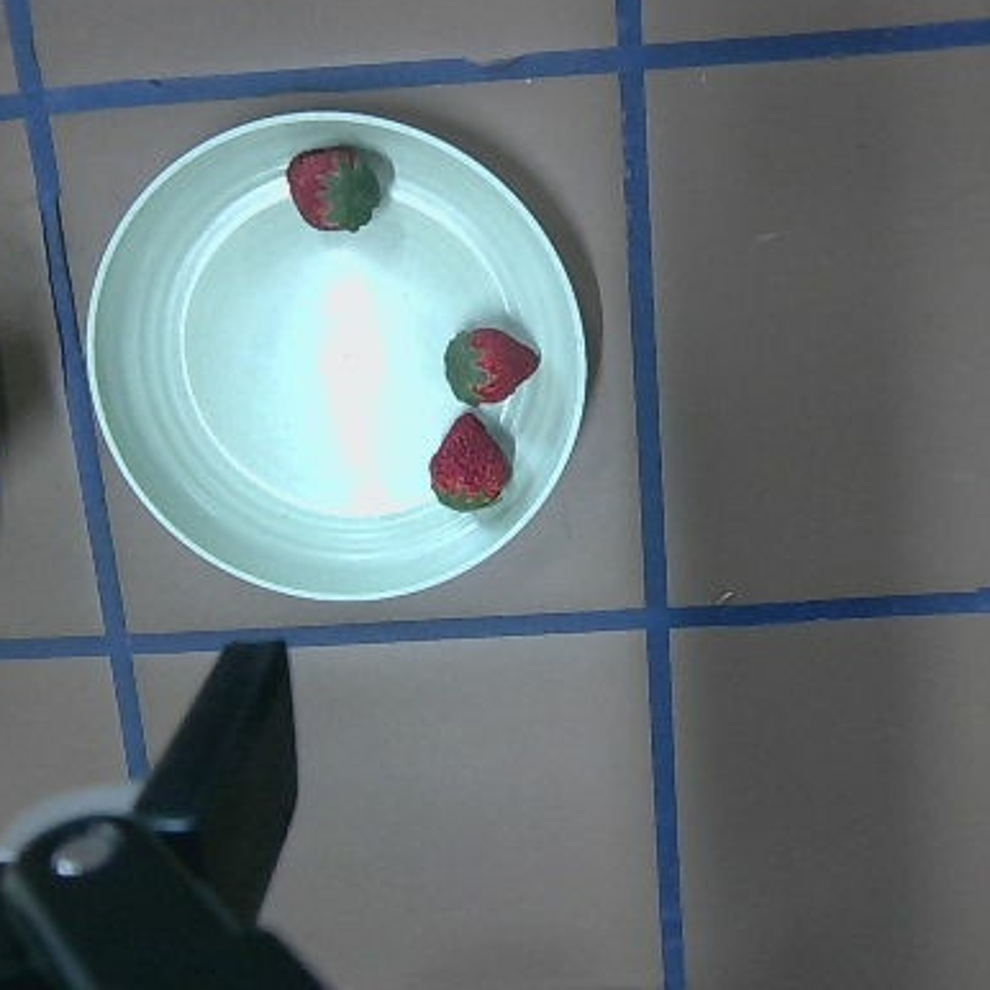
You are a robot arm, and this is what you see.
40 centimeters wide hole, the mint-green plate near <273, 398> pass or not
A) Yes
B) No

A

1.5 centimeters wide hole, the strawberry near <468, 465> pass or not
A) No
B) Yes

A

